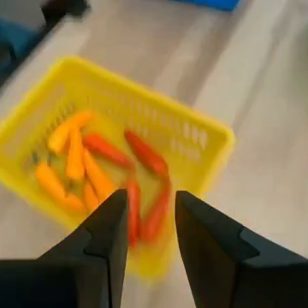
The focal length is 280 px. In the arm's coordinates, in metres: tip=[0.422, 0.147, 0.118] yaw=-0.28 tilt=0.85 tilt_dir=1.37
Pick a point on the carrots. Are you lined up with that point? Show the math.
Carrots: pixel (79, 168)
Where the gripper would land if lowered vertically: (154, 245)
Error right in the image ≈ -0.058 m
Error up in the image ≈ 0.063 m
Image right, in the arm's axes = (cos(yaw), sin(yaw)) = (cos(-0.28), sin(-0.28)) = (0.961, -0.276)
Image up, in the arm's axes = (-sin(yaw), cos(yaw)) = (0.276, 0.961)
Move = error right · image right + error up · image up = -0.058 · (0.961, -0.276) + 0.063 · (0.276, 0.961) = (-0.038, 0.077) m
Target = tip + move = (0.422, 0.147) + (-0.038, 0.077) = (0.384, 0.224) m
Distance to move = √((-0.038)² + 0.077²) = 0.086 m
Lined up (within 0.02 m)? 0.086 ≥ 0.02, so no
